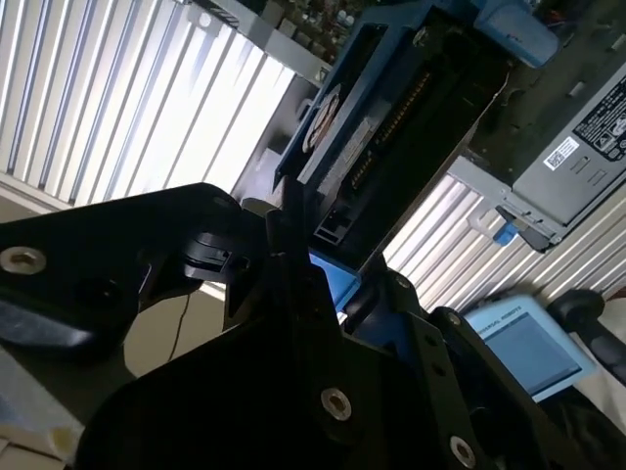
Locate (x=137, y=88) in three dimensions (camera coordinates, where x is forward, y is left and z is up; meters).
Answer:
(0.446, 0.204, 0.169)

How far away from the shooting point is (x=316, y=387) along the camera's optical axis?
0.214ft

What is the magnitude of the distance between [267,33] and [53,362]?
0.259 meters

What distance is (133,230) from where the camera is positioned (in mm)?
85

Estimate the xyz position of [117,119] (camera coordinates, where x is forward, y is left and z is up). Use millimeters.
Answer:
(465, 236, 138)

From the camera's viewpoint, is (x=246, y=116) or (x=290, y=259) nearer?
(x=290, y=259)

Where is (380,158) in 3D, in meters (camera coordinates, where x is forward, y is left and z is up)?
(0.122, -0.022, 0.024)

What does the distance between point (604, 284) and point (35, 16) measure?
806 mm

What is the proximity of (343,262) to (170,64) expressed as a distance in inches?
15.68

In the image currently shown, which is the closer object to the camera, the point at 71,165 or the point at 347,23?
the point at 347,23

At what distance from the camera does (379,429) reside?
71 millimetres

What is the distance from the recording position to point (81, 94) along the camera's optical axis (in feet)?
1.483

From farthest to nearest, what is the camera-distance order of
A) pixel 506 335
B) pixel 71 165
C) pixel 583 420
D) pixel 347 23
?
pixel 583 420
pixel 506 335
pixel 71 165
pixel 347 23

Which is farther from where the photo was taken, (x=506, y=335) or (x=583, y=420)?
(x=583, y=420)

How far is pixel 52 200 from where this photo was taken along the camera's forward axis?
0.521 m

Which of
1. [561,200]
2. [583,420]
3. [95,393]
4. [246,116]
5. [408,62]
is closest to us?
[95,393]

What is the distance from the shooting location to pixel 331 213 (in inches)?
5.10

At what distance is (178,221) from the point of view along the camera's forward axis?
0.094 m

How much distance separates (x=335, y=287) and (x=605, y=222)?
542 millimetres

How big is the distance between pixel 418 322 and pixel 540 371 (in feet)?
2.099

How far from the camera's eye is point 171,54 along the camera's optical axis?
1.402 ft

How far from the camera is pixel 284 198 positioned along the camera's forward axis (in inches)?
5.26
